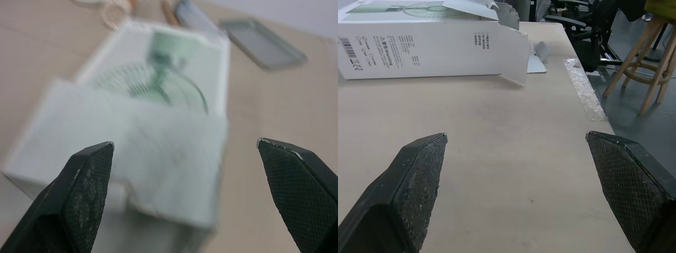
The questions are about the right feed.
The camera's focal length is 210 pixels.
Query: In this picture, how far from the camera is point (x=425, y=61)? A rough figure will do.
Result: 32 centimetres
Query: please estimate depth for the box at pixel (x=433, y=47)
A rough figure will do.
Result: 31 centimetres
Query: Given point (x=650, y=164) and point (x=636, y=47), return the one farther from the camera.
Result: point (x=636, y=47)
Query: Okay, point (x=534, y=55) versus point (x=608, y=143): which one's closer to the camera?
Result: point (x=608, y=143)
Query: distance from camera to point (x=506, y=31)? A rough figure will do.
Result: 31 centimetres
Query: Compute the norm of the vector from point (x=608, y=143) to point (x=506, y=31). A rough figure will do.
Result: 27 centimetres
